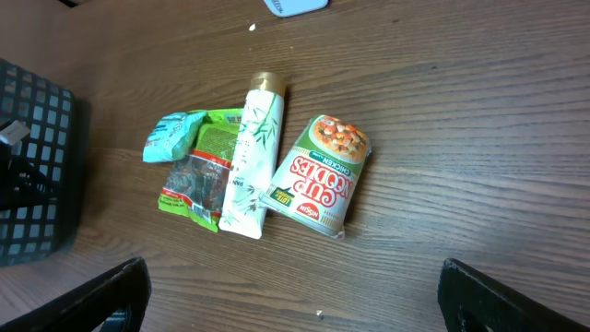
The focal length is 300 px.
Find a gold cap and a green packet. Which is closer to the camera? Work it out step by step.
Gold cap: pixel (267, 81), depth: about 37.9 cm
Green packet: pixel (194, 192), depth: about 41.7 cm
Compare the depths: 37.9 < 41.7
Answer: gold cap
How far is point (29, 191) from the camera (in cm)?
44.0
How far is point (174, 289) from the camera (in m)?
0.447
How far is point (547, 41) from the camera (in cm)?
28.4
